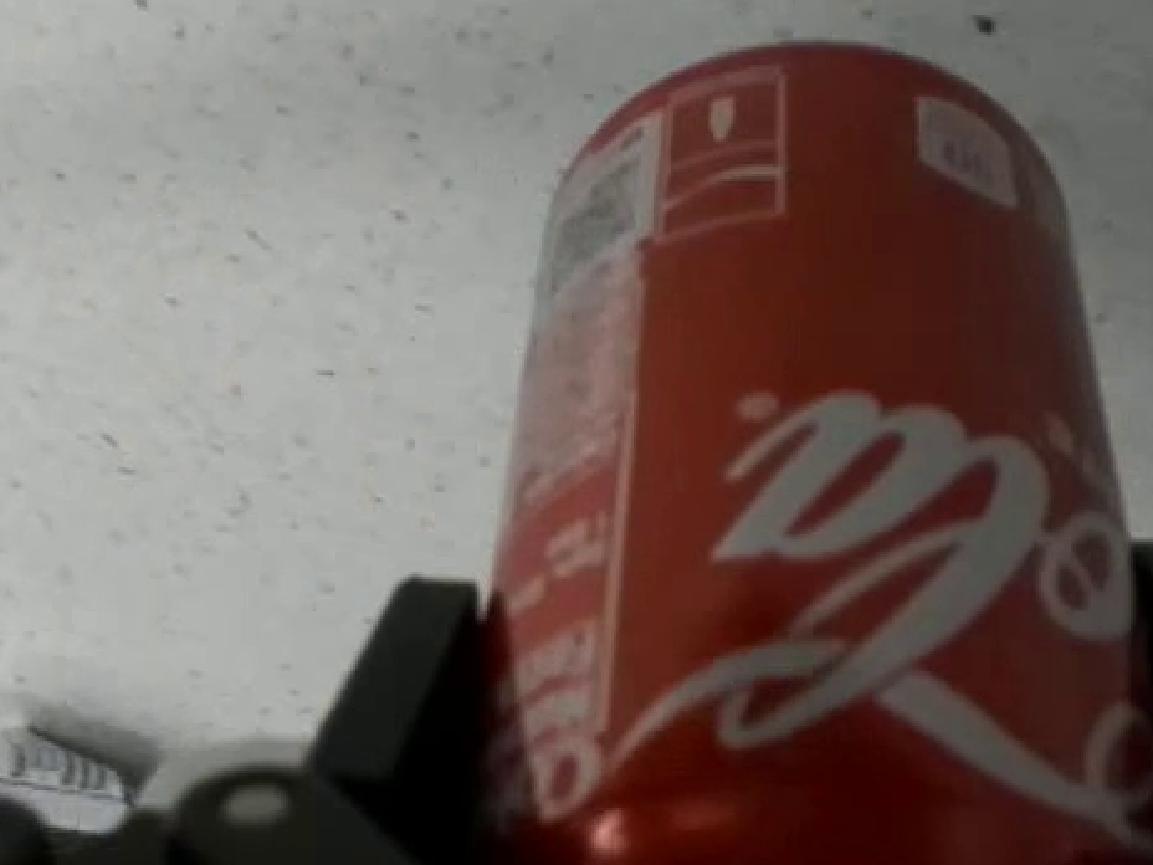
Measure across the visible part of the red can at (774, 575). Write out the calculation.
Physical size ~ 5.2 cm
Opposite edges: (493, 629), (1118, 511)
Size in the image = sqrt((1118 - 493)**2 + (629 - 511)**2) = 636 px
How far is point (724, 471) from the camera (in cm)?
14.5
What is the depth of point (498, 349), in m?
0.364
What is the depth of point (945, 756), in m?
0.124
